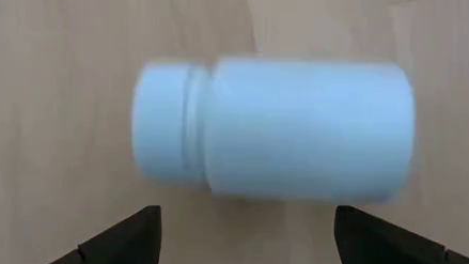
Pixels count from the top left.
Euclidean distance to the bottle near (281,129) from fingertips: 3.8 centimeters
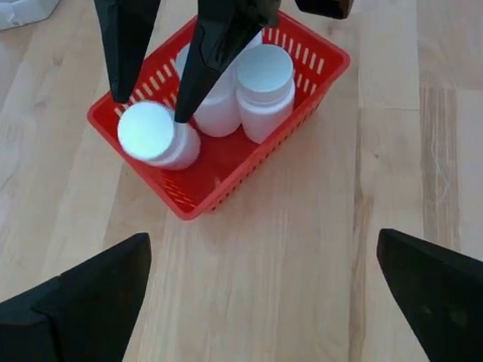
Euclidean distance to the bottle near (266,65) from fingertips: 12.7 centimeters
